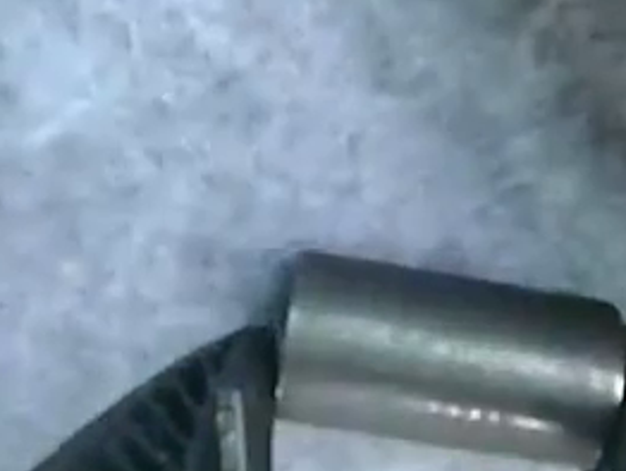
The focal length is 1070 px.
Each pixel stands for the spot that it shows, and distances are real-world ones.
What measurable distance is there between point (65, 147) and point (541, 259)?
5.5cm

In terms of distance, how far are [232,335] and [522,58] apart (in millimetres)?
43

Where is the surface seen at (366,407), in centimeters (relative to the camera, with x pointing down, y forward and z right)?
(1.8, 11.4, 0.6)

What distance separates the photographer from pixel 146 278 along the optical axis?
0.127 m

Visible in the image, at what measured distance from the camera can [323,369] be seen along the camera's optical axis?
0.111 m

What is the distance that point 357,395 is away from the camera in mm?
113

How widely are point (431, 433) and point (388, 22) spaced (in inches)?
1.76

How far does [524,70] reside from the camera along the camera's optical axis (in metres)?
0.115

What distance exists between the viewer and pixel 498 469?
132 millimetres

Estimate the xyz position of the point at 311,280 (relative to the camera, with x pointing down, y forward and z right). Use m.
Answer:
(0.005, 0.113, 0.000)

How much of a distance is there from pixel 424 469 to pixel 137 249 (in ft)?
0.143

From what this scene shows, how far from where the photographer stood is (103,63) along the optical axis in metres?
0.119

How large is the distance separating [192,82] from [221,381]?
3.2cm

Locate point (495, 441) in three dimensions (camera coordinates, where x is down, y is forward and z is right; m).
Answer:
(0.022, 0.117, 0.020)

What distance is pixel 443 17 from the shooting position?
11.3 centimetres

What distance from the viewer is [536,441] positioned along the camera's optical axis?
0.115 metres

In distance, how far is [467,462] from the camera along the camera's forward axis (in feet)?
0.433
